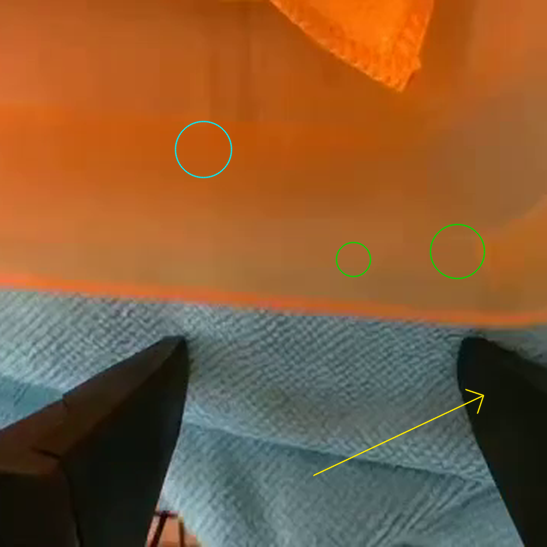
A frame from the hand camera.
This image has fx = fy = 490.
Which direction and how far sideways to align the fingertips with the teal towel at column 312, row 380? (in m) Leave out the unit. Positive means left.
0.004
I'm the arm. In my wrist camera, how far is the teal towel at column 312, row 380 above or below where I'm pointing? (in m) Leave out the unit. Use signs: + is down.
0.004
